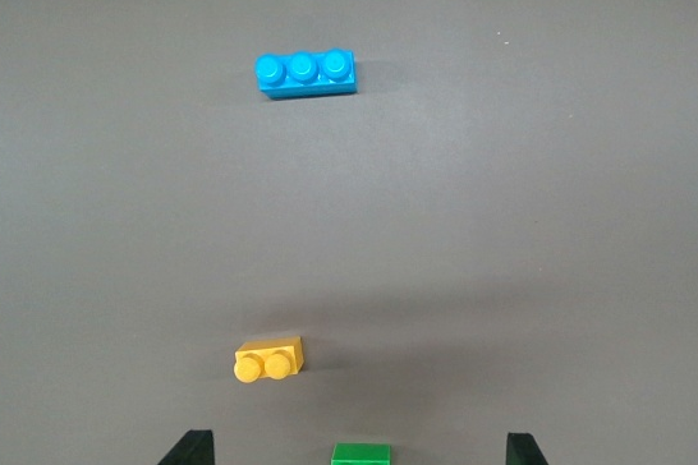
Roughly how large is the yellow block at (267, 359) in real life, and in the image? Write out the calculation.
Real size ≈ 6.7 cm
Endpoints: (235, 363), (302, 356)
Apparent size = √((302 - 235)² + (363 - 356)²) = 67 px
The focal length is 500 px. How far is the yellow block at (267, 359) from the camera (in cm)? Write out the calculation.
Distance from the camera = focal length × real size / apparent size = 500 × 6.7 / 67 = 50.0 cm
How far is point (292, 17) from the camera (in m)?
0.51
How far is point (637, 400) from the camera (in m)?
0.56
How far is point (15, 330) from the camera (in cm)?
54.8
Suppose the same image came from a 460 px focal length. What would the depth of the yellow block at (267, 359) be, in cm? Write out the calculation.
Distance from the camera = focal length × real size / apparent size = 460 × 6.7 / 67 = 46.0 cm
